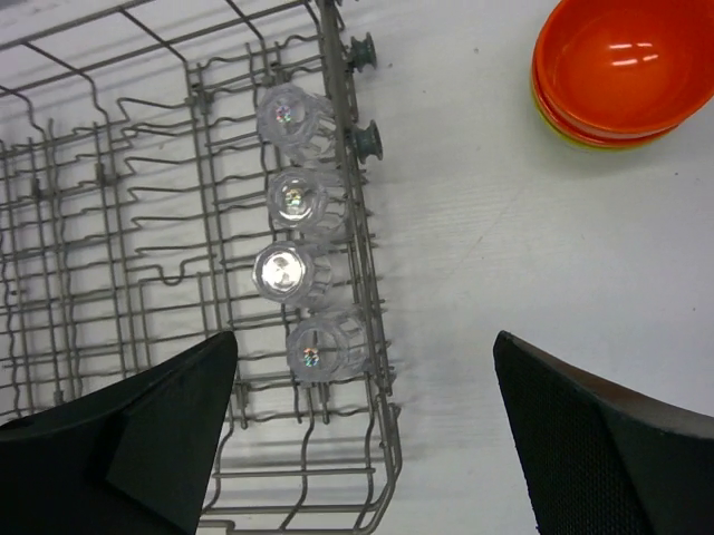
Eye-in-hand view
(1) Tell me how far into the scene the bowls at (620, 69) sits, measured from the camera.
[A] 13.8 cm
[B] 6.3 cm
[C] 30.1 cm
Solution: C
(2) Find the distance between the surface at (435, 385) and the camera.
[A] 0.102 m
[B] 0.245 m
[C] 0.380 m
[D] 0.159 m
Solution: C
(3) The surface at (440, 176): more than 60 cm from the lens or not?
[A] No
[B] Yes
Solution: A
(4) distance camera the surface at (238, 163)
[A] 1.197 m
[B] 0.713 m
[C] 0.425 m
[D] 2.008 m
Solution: C
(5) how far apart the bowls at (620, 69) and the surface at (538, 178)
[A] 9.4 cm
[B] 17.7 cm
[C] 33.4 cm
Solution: A
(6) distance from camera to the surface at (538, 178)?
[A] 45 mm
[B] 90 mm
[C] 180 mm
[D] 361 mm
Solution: D
